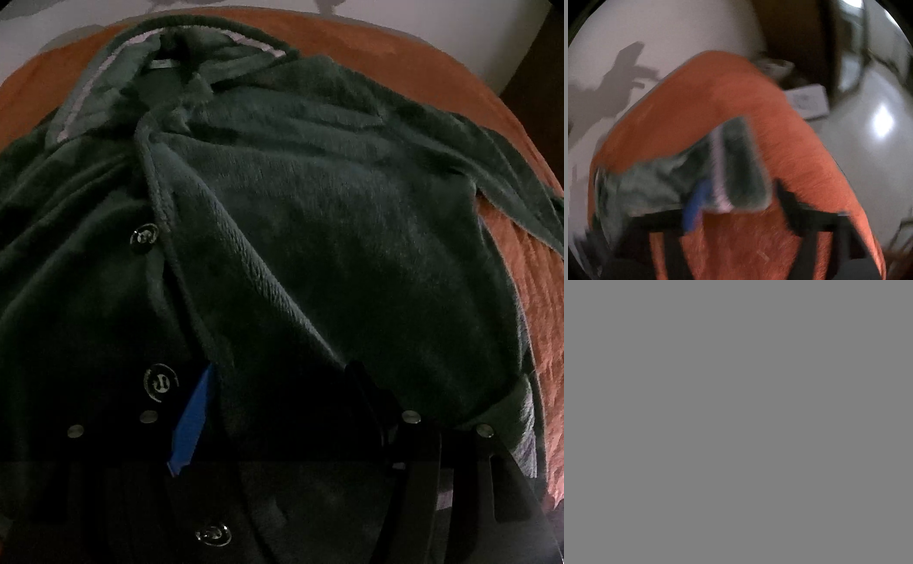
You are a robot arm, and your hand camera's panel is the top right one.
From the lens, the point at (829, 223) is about 6.1 centimeters away.
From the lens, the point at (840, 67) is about 37.9 centimeters away.
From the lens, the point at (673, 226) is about 6.1 centimeters away.
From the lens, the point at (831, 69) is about 42.9 centimeters away.
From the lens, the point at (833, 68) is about 41.1 centimeters away.
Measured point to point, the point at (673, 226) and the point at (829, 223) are 9.9 centimeters apart.
